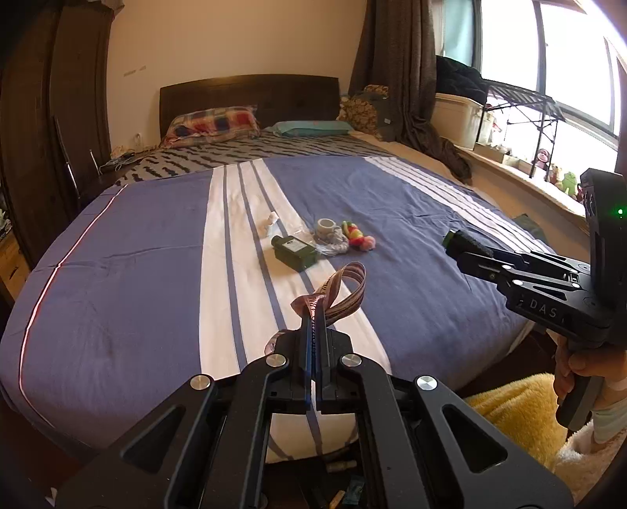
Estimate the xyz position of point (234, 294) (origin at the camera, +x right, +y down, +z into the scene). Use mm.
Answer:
(-109, 57, 313)

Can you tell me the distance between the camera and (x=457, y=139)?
1141 millimetres

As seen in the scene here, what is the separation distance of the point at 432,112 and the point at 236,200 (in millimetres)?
1413

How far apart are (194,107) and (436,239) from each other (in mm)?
1865

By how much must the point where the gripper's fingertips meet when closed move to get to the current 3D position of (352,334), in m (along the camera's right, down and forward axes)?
(0.044, 0.060, 0.134)

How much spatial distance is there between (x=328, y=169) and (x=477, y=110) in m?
1.085

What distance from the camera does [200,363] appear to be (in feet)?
0.731

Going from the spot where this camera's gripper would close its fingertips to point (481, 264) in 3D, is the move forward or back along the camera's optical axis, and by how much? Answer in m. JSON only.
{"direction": "forward", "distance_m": 0.033}

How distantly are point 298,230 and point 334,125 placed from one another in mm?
1414

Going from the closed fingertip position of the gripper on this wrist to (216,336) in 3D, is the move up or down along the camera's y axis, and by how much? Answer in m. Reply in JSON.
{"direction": "down", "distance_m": 0.063}

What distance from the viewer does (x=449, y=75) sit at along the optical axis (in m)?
1.028

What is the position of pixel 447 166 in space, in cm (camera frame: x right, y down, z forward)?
(73.3, -47.6, 113.2)

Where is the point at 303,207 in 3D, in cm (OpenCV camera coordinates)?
(-2.6, -10.2, 53.9)

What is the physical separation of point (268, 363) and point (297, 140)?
1432 mm

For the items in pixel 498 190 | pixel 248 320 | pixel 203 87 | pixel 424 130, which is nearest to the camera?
pixel 248 320

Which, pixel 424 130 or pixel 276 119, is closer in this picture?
pixel 424 130

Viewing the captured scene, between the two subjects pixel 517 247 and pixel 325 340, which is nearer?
pixel 325 340

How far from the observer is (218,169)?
816mm

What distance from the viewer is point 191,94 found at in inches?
54.08

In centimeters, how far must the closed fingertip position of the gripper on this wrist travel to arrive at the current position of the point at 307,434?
18.7

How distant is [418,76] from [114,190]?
171.3cm

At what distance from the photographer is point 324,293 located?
135 mm

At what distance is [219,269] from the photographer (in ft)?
1.163

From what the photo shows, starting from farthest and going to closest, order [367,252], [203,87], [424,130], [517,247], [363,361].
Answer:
1. [203,87]
2. [424,130]
3. [517,247]
4. [367,252]
5. [363,361]

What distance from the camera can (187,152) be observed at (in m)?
1.174

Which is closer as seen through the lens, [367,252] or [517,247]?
[367,252]

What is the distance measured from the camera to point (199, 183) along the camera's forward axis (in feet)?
2.270
